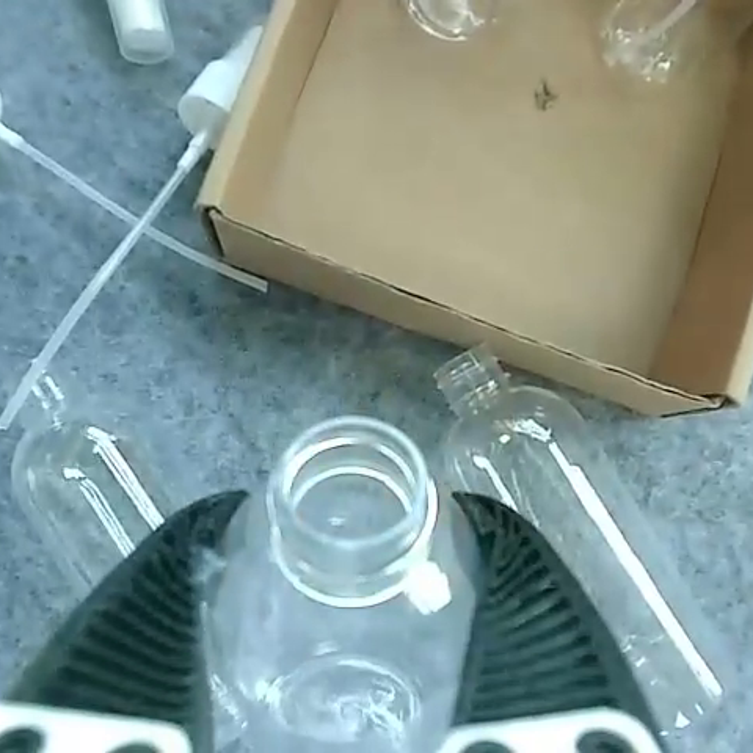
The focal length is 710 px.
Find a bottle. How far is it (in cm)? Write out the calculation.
Position in the image: (518, 446)
Edges: (441, 368), (722, 690)
Size in the image = sqrt((722 - 441)^2 + (690 - 368)^2) = 427 px
Physical size ≈ 13.0 cm
Depth = focal length * physical size / size in the image = 710 * 13.0 / 427 = 21.6 cm
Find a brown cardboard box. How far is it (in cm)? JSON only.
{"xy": [598, 234], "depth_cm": 23.5}
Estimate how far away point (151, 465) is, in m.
0.213
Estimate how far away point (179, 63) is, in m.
0.235
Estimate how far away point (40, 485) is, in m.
0.210
